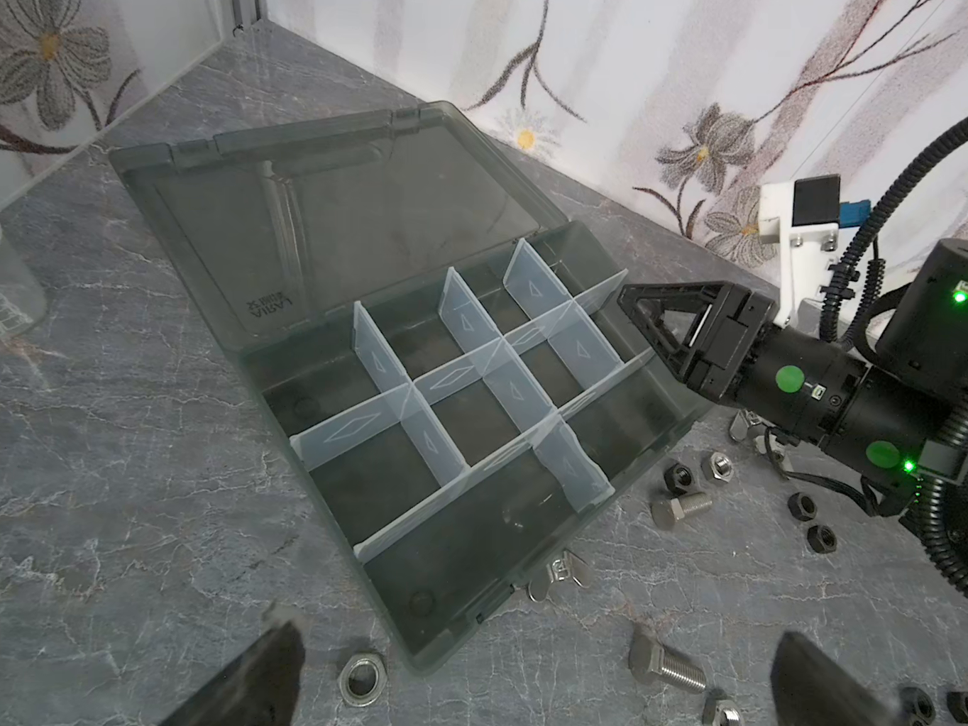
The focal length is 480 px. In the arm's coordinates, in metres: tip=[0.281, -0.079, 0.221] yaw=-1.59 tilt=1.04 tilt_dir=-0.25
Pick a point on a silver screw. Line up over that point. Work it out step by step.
Silver screw: at (653, 662)
Where the gripper would land: (392, 674)
Gap right in the picture ~ 0.156 m
Gap up in the picture ~ 0.006 m
Picture right, in the arm's axes = (cos(yaw), sin(yaw)) = (cos(-1.59), sin(-1.59)) = (-0.019, -1.000)
Picture up, in the arm's axes = (-sin(yaw), cos(yaw)) = (1.000, -0.019)
Move = gap right * picture right + gap up * picture up = 0.156 * (-0.019, -1.000) + 0.006 * (1.000, -0.019) = (0.003, -0.156) m
Goal = tip + move = (0.281, -0.079) + (0.003, -0.156) = (0.284, -0.235) m
Length of the move = sqrt(0.003**2 + (-0.156)**2) = 0.156 m
Lined up already (within 0.02 m)? 0.156 >= 0.02, so no
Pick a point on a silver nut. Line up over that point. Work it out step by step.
Silver nut: at (724, 718)
Where the gripper would land: (392, 674)
Gap right in the picture ~ 0.221 m
Gap up in the picture ~ -0.025 m
Picture right, in the arm's axes = (cos(yaw), sin(yaw)) = (cos(-1.59), sin(-1.59)) = (-0.019, -1.000)
Picture up, in the arm's axes = (-sin(yaw), cos(yaw)) = (1.000, -0.019)
Move = gap right * picture right + gap up * picture up = 0.221 * (-0.019, -1.000) + (-0.025) * (1.000, -0.019) = (-0.029, -0.221) m
Goal = tip + move = (0.281, -0.079) + (-0.029, -0.221) = (0.252, -0.300) m
Length of the move = sqrt((-0.029)**2 + (-0.221)**2) = 0.223 m
Lined up already (within 0.02 m)? 0.223 >= 0.02, so no
